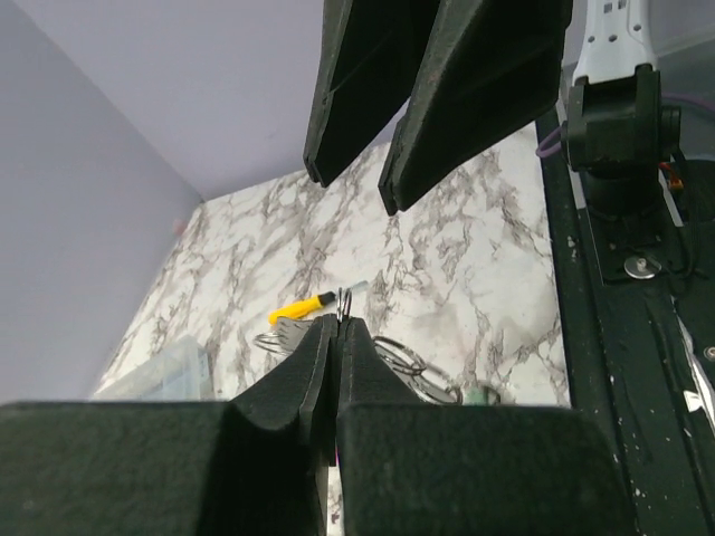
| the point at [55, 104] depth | 0.734 metres |
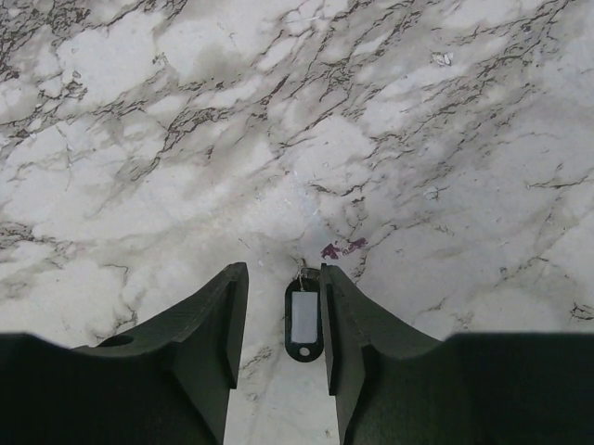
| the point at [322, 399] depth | 0.208 metres |
